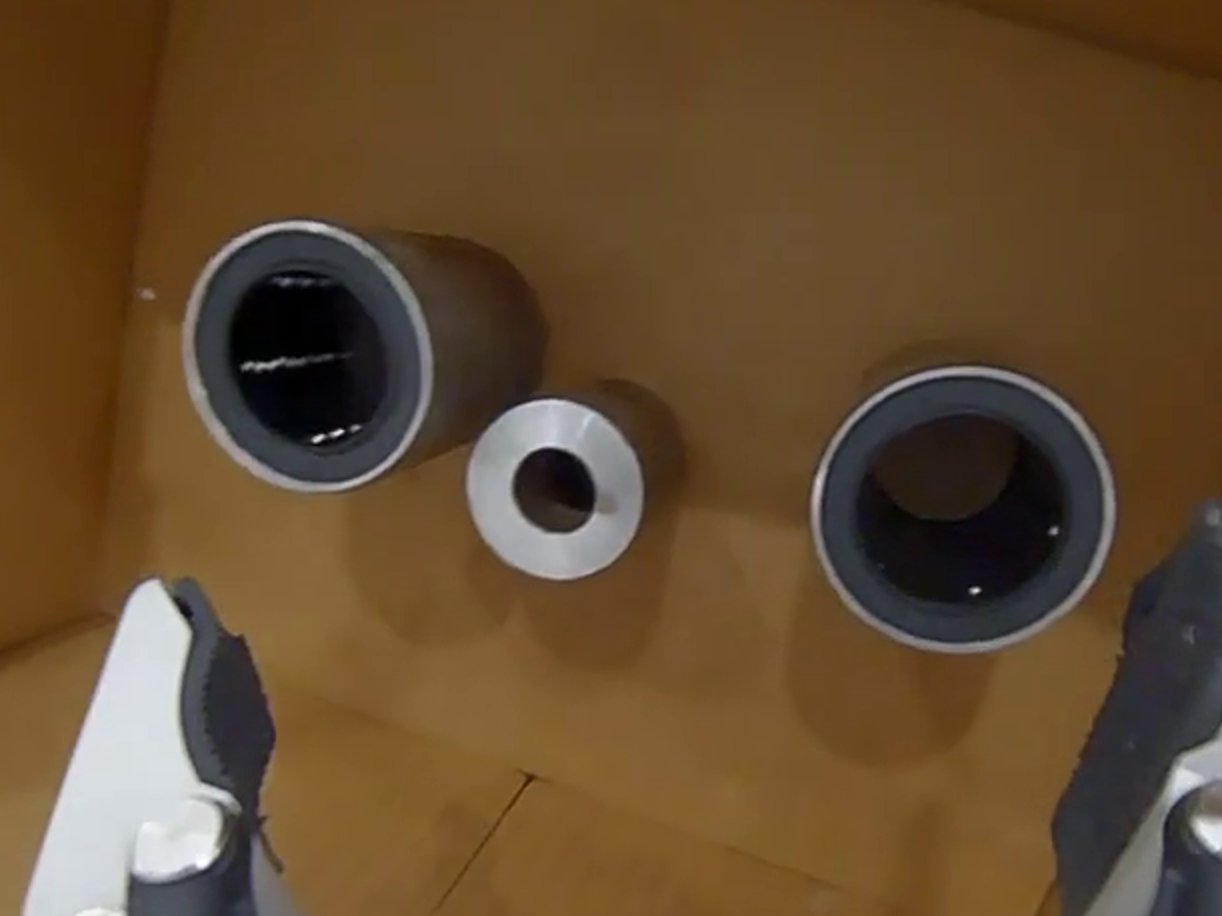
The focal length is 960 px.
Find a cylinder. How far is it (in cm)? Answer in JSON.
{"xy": [343, 357], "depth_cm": 20.6}
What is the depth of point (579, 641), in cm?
25.7
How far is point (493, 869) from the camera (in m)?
0.230
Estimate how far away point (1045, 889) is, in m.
0.254
